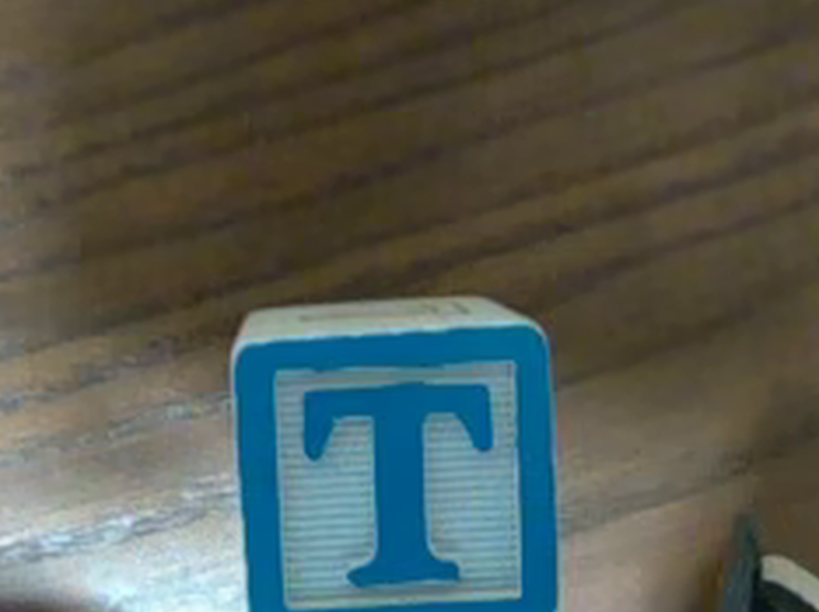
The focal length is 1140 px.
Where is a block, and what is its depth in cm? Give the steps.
Location: (397, 393)
Edges: (241, 478), (555, 461)
Size in pixels = √((555 − 241)² + (478 − 461)²) = 314 px
True size ≈ 2.9 cm
Distance = focal length × true size / size in pixels = 1140 × 2.9 / 314 = 10.5 cm
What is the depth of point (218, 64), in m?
0.133
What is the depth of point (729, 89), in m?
0.136
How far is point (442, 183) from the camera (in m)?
0.135
